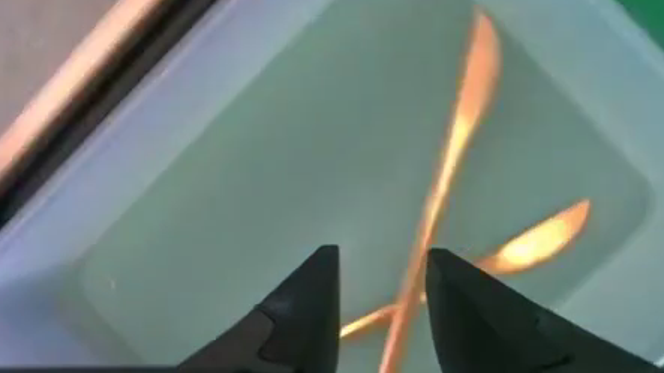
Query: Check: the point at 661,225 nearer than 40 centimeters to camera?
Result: yes
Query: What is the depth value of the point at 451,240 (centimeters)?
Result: approx. 22.0 centimeters
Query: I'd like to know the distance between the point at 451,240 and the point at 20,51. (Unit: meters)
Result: approx. 1.295 meters
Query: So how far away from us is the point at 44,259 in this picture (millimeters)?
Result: approx. 223 millimeters
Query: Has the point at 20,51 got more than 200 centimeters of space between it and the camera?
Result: no
